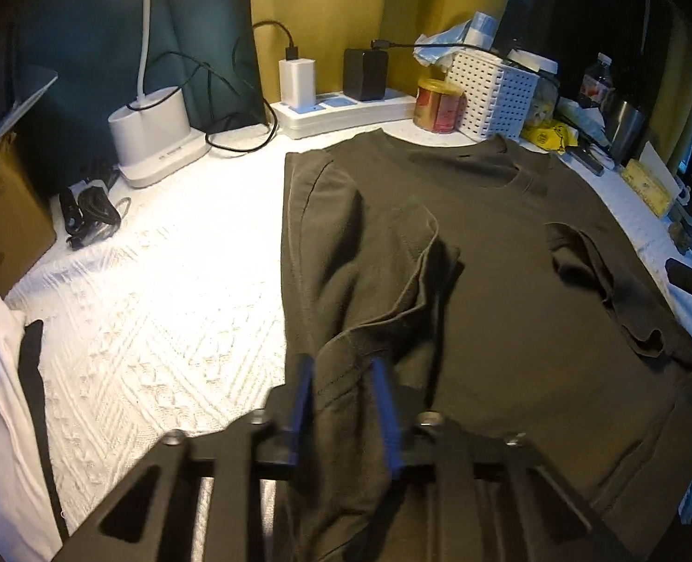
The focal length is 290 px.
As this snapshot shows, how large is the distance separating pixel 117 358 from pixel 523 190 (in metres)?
0.356

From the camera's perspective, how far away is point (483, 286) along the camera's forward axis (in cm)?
16.3

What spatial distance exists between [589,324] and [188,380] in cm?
26.1

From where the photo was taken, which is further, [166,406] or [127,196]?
[127,196]

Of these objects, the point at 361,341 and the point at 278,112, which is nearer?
the point at 361,341

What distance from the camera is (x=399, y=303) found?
0.131 meters

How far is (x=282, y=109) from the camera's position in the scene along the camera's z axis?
0.888 ft

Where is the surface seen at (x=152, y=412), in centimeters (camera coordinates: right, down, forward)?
(-9.9, 6.6, 10.9)

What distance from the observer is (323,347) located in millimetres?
119

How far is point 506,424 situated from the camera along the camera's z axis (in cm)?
11.3

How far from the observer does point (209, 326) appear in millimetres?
142

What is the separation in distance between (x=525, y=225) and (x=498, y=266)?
69 mm

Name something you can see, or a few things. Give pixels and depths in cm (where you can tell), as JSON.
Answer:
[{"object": "dark T-shirt", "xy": [510, 273], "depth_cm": 17.2}, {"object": "cardboard box", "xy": [9, 217]}]

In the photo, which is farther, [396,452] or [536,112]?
[536,112]

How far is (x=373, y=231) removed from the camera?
17.5 centimetres

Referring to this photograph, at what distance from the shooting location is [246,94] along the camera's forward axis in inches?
10.91

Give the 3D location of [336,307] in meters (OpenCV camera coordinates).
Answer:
(-0.005, 0.013, 0.137)

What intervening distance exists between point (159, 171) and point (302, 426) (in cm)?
26.8
